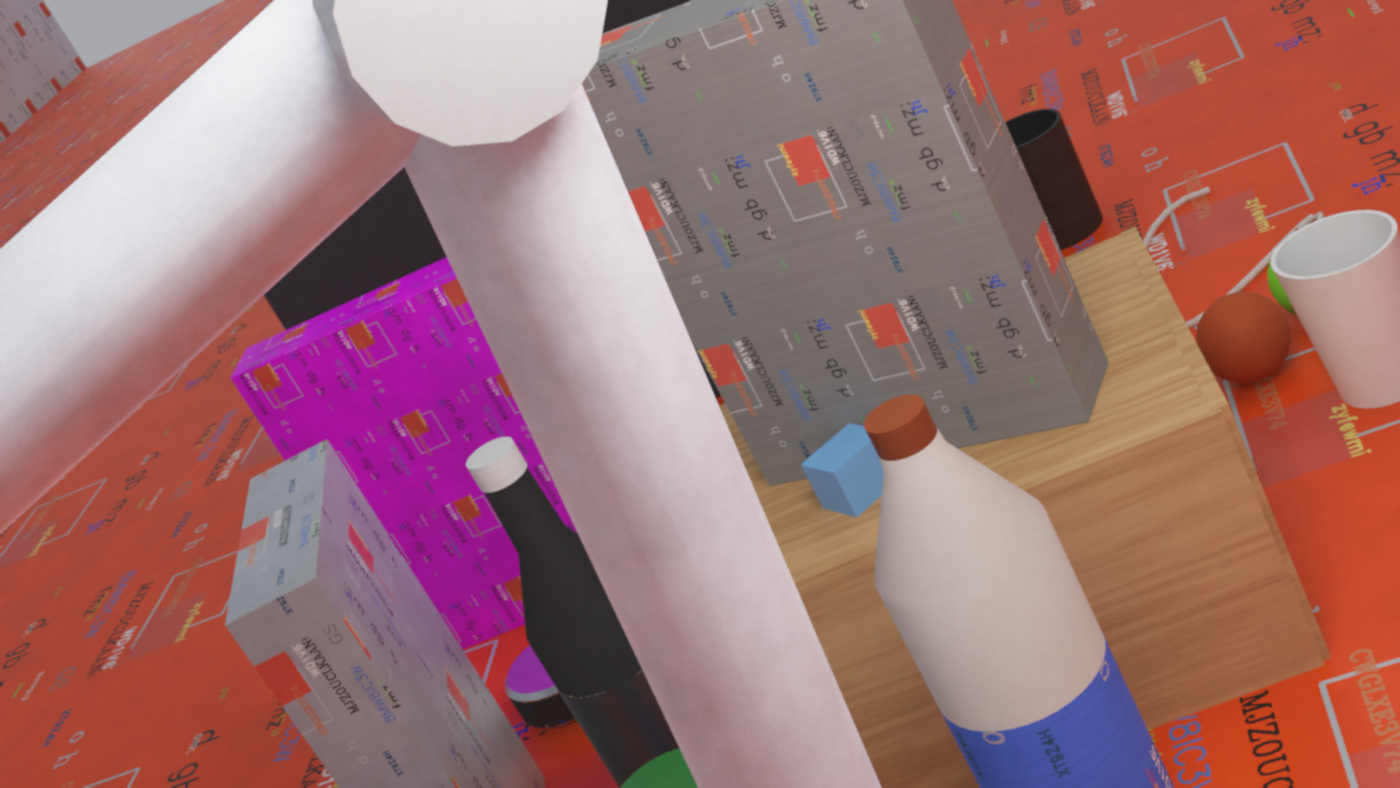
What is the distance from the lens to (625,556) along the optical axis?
0.657 metres

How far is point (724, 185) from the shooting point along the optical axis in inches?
41.29

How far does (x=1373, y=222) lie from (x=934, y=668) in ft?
1.776

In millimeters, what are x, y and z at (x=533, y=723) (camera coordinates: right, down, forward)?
(-122, 242, 1394)

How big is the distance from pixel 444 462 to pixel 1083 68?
91.4 cm

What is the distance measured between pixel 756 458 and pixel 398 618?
0.798 feet

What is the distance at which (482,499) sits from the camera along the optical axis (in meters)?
1.495

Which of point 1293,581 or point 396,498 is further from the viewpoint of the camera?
point 396,498

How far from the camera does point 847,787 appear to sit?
2.315ft

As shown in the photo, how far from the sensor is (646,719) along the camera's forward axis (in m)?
1.114

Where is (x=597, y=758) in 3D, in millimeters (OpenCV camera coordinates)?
(-72, 255, 1332)

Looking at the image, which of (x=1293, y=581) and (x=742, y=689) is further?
(x=1293, y=581)

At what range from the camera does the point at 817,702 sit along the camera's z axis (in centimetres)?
69.4

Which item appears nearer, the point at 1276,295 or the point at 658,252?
the point at 658,252

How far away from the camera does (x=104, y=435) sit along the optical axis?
607 mm

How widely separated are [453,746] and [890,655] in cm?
27.6

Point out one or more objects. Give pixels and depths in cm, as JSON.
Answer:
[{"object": "ball", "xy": [1244, 337], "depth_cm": 131.7}, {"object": "cup", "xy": [1348, 300], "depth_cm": 121.4}]

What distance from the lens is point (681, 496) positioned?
648 millimetres
